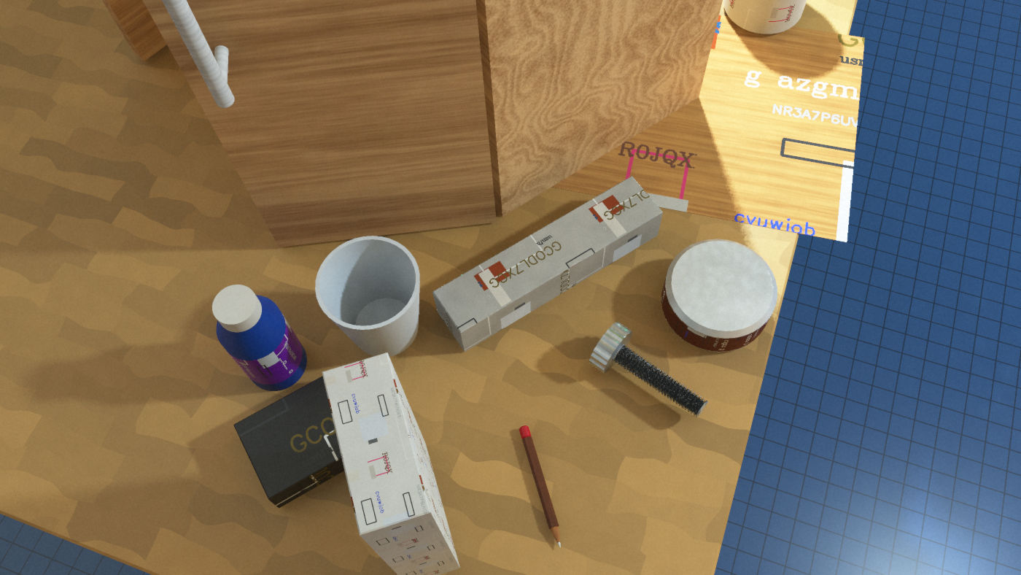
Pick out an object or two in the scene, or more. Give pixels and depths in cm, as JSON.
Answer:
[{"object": "box", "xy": [547, 263], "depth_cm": 68.0}, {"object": "cup", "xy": [372, 293], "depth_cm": 70.2}]

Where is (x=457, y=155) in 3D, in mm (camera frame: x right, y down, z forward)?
(-39, -97, 647)

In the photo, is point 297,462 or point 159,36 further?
point 159,36

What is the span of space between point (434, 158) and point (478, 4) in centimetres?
14.2

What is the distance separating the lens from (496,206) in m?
0.744

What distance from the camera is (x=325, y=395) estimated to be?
64.9 cm

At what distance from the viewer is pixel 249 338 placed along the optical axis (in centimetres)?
60.7

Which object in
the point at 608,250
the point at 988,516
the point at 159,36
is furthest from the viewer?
the point at 988,516

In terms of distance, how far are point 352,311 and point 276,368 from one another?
78 millimetres

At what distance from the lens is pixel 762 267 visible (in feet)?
2.219

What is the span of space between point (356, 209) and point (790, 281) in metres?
1.075

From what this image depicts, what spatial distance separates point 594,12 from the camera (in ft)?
1.962

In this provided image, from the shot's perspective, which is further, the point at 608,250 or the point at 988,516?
the point at 988,516

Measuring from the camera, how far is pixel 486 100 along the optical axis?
2.026ft

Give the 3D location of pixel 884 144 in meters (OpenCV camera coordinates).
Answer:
(0.722, -0.275, 1.694)

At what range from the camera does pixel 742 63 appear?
0.810 meters

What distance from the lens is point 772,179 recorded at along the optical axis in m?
0.752

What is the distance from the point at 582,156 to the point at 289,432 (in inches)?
12.92
